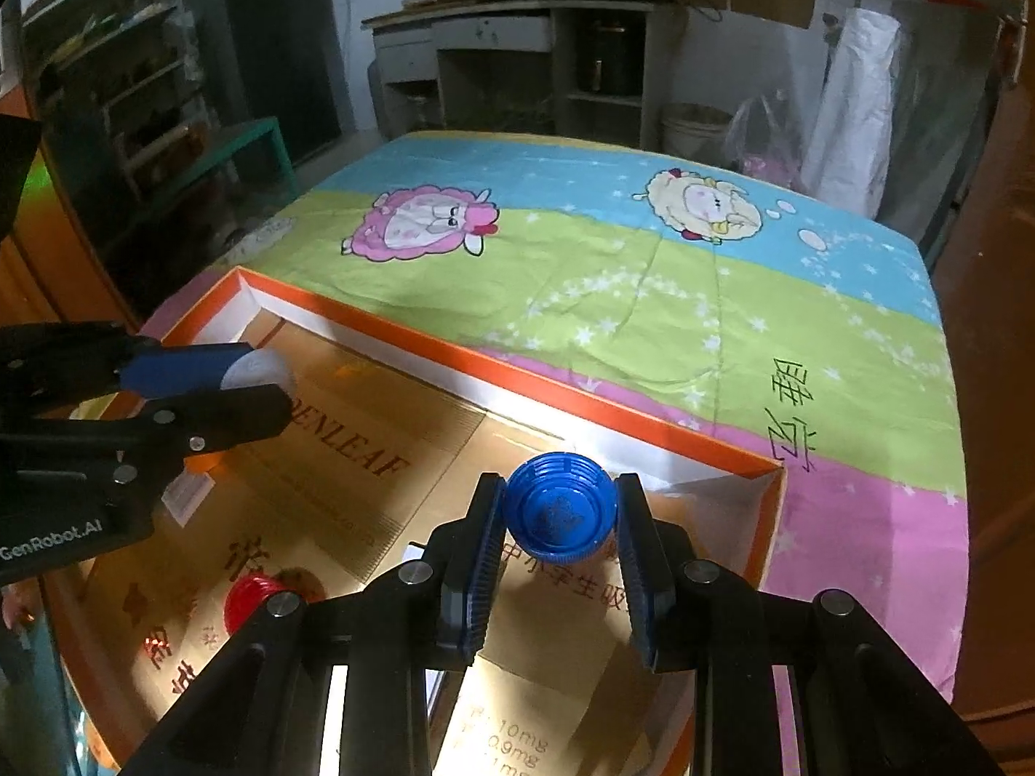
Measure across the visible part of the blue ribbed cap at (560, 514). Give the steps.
Physical span: about 3.0 cm
Endpoints: (558, 565), (563, 452)
Apparent span = sqrt((563 - 558)^2 + (565 - 452)^2) = 113 px
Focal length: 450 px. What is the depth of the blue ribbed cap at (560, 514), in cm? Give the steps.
Depth = focal length * physical span / apparent span = 450 * 3.0 / 113 = 11.9 cm
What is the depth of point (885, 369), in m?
0.198
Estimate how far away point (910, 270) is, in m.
0.259
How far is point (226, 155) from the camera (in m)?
1.005
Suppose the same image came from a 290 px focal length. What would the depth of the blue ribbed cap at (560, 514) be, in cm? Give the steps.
Depth = focal length * physical span / apparent span = 290 * 3.0 / 113 = 7.7 cm
